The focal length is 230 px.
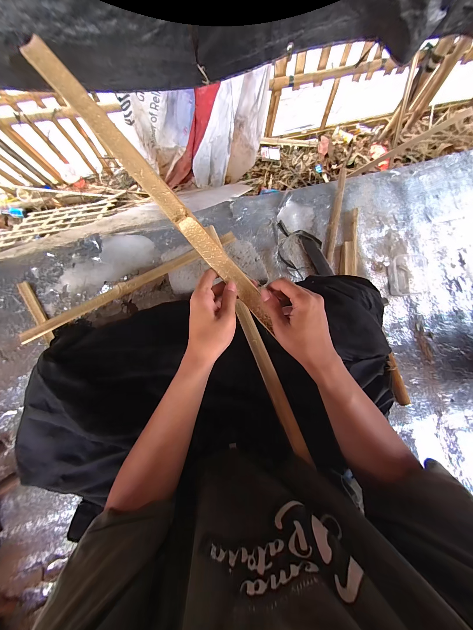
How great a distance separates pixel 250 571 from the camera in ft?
0.729

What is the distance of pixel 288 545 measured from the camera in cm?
23.9

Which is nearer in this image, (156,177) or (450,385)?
(156,177)

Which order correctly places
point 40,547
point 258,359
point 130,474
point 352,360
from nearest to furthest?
1. point 130,474
2. point 352,360
3. point 258,359
4. point 40,547

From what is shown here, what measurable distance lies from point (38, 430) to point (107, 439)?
0.115 m

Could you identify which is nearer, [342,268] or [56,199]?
[342,268]

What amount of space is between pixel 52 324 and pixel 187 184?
98.5 centimetres

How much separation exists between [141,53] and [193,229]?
2.214 feet

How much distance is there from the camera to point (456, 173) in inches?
25.54

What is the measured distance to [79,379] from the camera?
34.8cm

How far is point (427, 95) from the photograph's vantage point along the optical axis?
104.4 cm

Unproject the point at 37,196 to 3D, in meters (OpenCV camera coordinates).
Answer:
(-1.122, -0.668, 1.275)

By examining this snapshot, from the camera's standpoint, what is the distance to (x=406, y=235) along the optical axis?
63.2cm

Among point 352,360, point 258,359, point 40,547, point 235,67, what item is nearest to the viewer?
point 352,360

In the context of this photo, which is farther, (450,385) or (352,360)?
(450,385)

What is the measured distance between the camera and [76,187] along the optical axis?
1285 millimetres

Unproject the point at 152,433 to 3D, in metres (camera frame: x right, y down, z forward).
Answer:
(-0.111, 0.156, 0.298)

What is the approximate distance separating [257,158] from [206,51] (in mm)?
611

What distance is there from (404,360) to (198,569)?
0.610m

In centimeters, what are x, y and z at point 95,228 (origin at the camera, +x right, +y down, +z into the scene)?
(-48.2, -29.6, 77.6)

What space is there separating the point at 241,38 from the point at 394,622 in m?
1.120

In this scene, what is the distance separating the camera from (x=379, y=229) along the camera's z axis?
643 millimetres

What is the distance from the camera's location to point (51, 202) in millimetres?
1255
